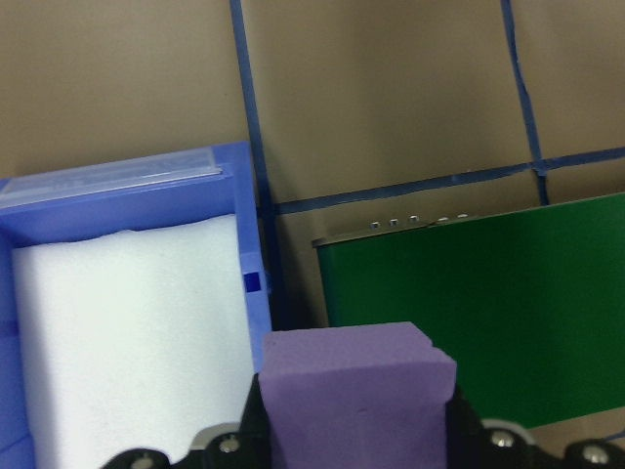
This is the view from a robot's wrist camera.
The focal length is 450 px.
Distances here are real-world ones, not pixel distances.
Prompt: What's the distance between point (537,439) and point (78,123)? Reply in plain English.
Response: roughly 46.5 centimetres

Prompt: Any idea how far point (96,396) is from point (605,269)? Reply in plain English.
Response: ~37.9 centimetres

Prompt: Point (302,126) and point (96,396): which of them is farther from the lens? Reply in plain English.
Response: Point (302,126), it's more distant.

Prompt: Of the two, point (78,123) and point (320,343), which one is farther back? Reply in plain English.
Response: Point (78,123), by depth.

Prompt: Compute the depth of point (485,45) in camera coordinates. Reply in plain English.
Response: 40.9 centimetres or so.

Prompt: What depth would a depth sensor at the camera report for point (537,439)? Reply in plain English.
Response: Approximately 37.2 centimetres.

